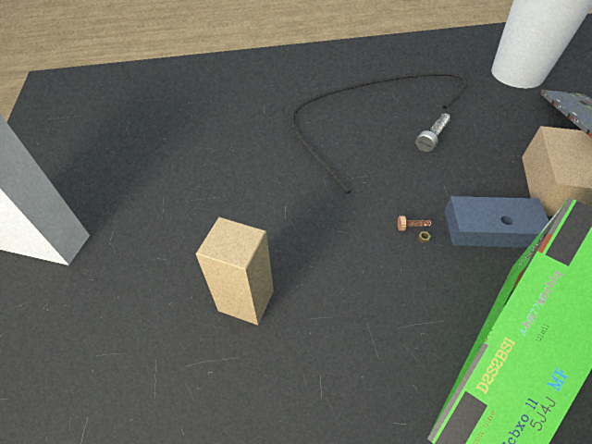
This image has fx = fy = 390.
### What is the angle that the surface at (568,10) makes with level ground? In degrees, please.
87

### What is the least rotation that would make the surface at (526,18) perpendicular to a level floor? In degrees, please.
4

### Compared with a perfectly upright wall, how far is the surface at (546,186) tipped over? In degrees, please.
0

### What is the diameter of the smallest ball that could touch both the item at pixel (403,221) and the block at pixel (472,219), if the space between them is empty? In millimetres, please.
20

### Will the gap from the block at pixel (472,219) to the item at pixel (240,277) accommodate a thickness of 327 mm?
Nope.

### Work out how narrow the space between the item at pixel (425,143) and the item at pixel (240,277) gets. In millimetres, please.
240

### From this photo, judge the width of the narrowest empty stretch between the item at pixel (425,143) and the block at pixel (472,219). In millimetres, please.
81

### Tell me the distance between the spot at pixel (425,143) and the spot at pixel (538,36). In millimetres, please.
195

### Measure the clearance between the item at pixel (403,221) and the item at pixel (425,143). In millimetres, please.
102

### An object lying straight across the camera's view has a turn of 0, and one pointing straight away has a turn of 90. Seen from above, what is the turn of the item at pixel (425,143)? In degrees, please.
54

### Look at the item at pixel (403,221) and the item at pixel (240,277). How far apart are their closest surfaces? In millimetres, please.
134

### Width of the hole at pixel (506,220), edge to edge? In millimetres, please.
11

